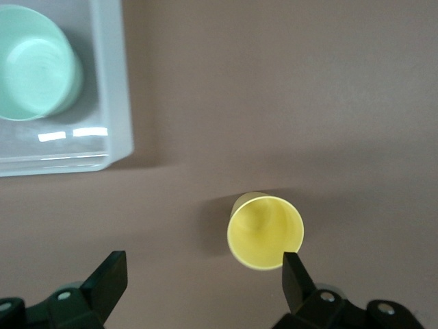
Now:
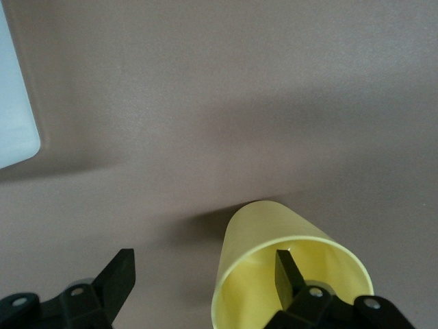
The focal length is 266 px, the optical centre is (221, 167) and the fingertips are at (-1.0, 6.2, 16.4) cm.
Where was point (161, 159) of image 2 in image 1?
[198, 163]
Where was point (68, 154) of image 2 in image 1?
[145, 156]
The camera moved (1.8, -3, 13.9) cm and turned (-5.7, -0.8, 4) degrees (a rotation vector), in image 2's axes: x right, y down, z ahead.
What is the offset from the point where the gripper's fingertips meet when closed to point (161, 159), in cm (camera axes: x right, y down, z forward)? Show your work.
Match in image 1: (198, 163)
Lens distortion: small
Without the rotation = (198, 163) rotated by (5.7, 0.8, -4) degrees = (200, 138)
Shift in x = 200 - 161 = 39 px
Pixels from centre = 200 - 221 = -21 px
Depth = (focal length * move right - pixels from centre * move ahead) / shift = (266 * 1.8 - (-21) * 13.9) / 39 = (478.8 - (-291.9)) / 39 = 770.7 / 39 = 19.8 cm
Right of the camera = (x - centre x) * depth / focal length = (161 - 221) * 19.8 / 266 = -4.5 cm
Down from the camera = (y - centre y) * depth / focal length = (159 - 167) * 19.8 / 266 = -0.6 cm
From the fingertips = (right, down, depth) - fingertips = (-4.5, -0.6, 19.8) - (-1.0, 6.2, 16.4) = (-3.5, -6.8, 3.4) cm
Between the fingers? no
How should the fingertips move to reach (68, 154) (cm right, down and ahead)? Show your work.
Match in image 1: (145, 156)
Lens distortion: small
Without the rotation = (145, 156) rotated by (5.7, 0.8, -4) degrees = (147, 135)
Shift in x = 147 - 68 = 79 px
Pixels from centre = 147 - 221 = -74 px
Depth = (focal length * move right - pixels from centre * move ahead) / shift = (266 * 1.8 - (-74) * 13.9) / 79 = (478.8 - (-1028.6)) / 79 = 1507.4 / 79 = 19.1 cm
Right of the camera = (x - centre x) * depth / focal length = (68 - 221) * 19.1 / 266 = -11.0 cm
Down from the camera = (y - centre y) * depth / focal length = (154 - 167) * 19.1 / 266 = -0.9 cm
From the fingertips = (right, down, depth) - fingertips = (-11.0, -0.9, 19.1) - (-1.0, 6.2, 16.4) = (-10.0, -7.1, 2.7) cm
Between the fingers? no
